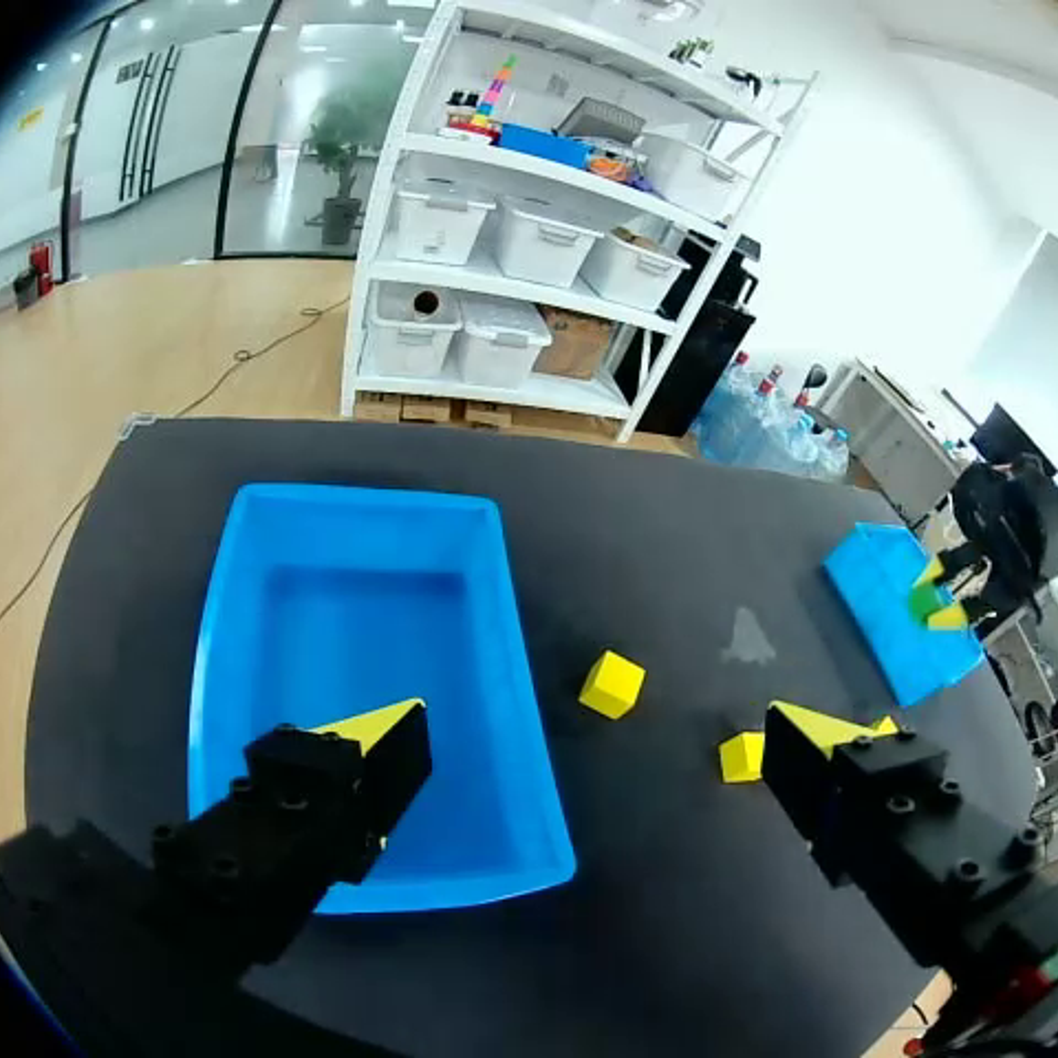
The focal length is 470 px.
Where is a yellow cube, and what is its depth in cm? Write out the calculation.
Position in the image: (613, 682)
Edge pixels: (599, 712), (626, 659)
Size in pixels = sqrt((626 - 599)**2 + (712 - 659)**2) = 59 px
Physical size ~ 4.0 cm
Depth = focal length * physical size / size in pixels = 470 * 4.0 / 59 = 31.9 cm
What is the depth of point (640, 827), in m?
0.254
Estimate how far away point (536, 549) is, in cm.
37.5
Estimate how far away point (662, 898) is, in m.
0.224
